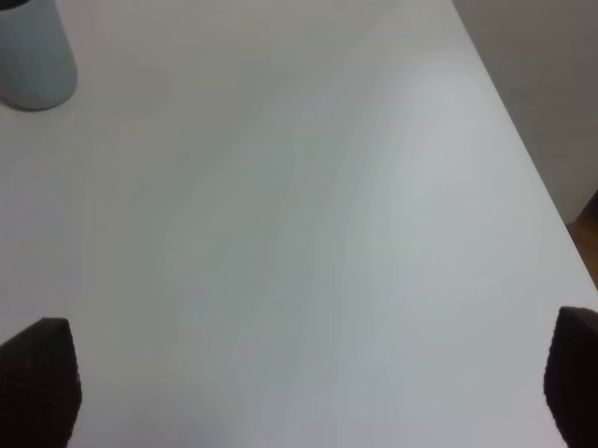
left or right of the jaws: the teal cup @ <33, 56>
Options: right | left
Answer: left
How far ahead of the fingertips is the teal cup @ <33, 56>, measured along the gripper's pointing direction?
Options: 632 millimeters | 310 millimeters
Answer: 310 millimeters
